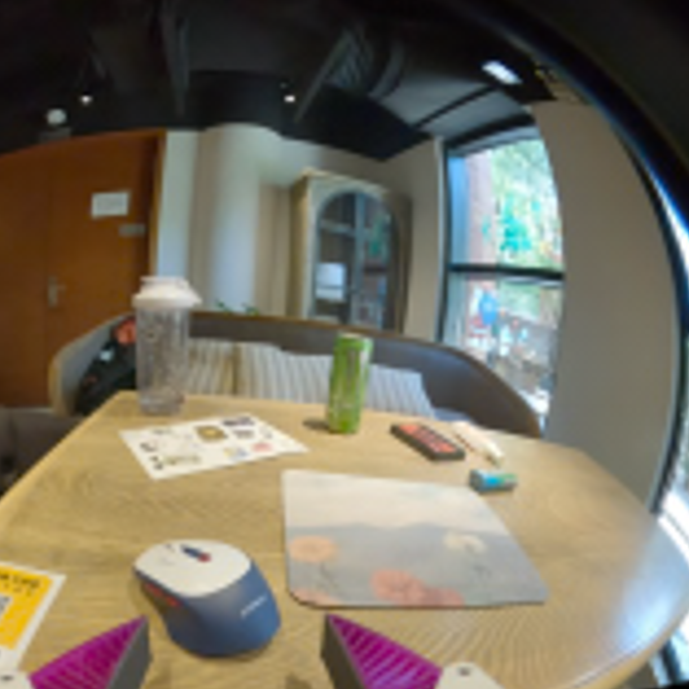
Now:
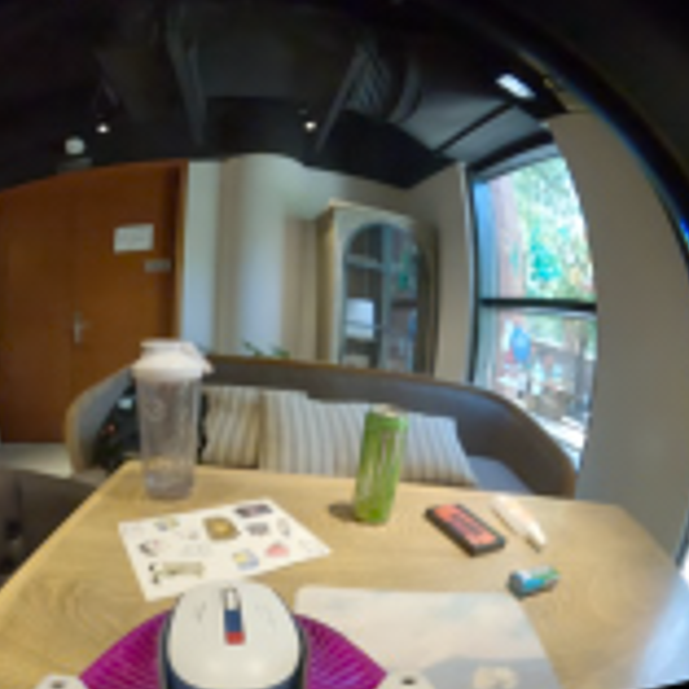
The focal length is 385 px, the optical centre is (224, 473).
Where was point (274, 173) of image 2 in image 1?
[251, 142]
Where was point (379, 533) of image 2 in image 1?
[350, 441]
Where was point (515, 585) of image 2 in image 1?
[475, 482]
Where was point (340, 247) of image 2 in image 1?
[313, 213]
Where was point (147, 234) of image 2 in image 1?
[123, 200]
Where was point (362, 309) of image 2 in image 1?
[332, 272]
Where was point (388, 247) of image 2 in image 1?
[361, 215]
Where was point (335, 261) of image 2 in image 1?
[308, 226]
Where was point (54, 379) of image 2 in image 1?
[29, 343]
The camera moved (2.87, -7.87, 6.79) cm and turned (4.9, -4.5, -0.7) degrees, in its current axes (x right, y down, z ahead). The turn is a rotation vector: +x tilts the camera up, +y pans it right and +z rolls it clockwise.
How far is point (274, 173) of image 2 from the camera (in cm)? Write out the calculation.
In image 1: (251, 142)
Lens distortion: too large to triangulate
Depth ≈ 232.9 cm
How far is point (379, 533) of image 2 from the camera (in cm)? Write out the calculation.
In image 1: (350, 441)
Lens distortion: too large to triangulate
Depth ≈ 47.3 cm
